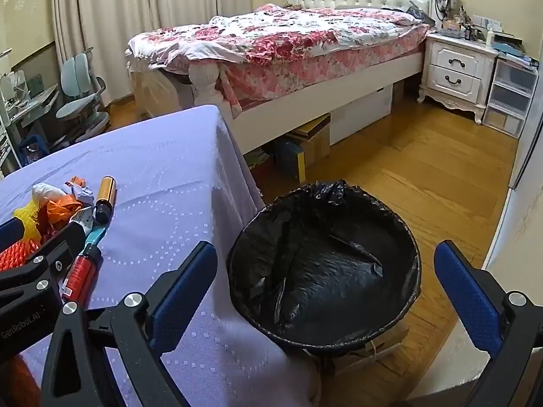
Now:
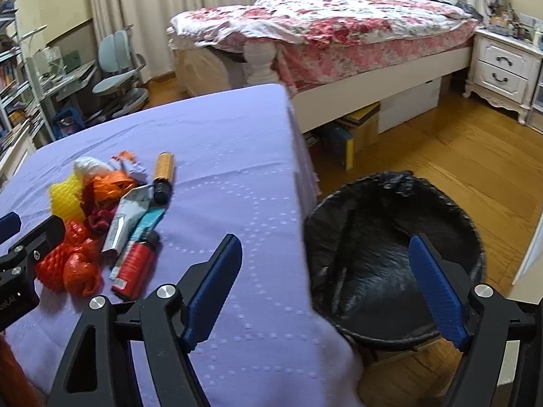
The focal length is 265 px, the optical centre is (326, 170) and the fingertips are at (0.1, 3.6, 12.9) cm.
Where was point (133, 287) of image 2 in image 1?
[78, 296]
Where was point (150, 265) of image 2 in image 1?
[92, 277]
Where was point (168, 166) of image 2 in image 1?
[109, 189]
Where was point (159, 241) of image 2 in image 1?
[100, 256]
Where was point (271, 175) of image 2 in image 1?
[192, 193]
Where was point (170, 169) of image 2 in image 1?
[111, 191]
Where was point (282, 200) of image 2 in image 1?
[197, 215]
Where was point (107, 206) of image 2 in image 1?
[59, 226]
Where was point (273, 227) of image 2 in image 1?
[187, 239]
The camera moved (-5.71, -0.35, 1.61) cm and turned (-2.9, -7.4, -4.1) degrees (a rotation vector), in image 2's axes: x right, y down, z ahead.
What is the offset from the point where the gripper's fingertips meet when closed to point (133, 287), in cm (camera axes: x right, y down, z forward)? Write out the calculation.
Match in image 1: (78, 296)
Lens distortion: too large to triangulate
Estimated depth ~ 15.1 cm
Right of the camera ~ -15.2 cm
Down from the camera ~ 9.2 cm
From the fingertips = (right, down, depth) - fingertips = (-15.2, 9.2, 15.1) - (0.1, 3.6, 12.9) = (-15.3, 5.6, 2.2) cm
Between the fingers? no
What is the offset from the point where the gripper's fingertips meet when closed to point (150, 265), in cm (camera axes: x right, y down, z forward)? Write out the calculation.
Match in image 1: (92, 277)
Lens distortion: too large to triangulate
Estimated depth ~ 17.9 cm
Right of the camera ~ -15.1 cm
Down from the camera ~ 8.1 cm
From the fingertips = (right, down, depth) - fingertips = (-15.1, 8.1, 17.9) - (0.1, 3.6, 12.9) = (-15.2, 4.5, 5.0) cm
Between the fingers? no
